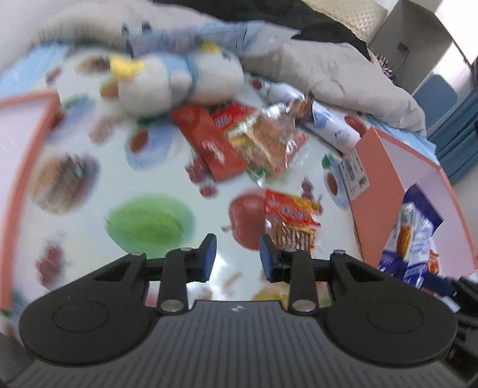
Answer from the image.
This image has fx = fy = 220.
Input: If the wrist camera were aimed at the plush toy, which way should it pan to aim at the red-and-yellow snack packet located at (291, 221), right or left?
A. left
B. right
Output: B.
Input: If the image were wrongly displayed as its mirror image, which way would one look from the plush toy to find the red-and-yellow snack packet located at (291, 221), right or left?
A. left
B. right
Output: A.
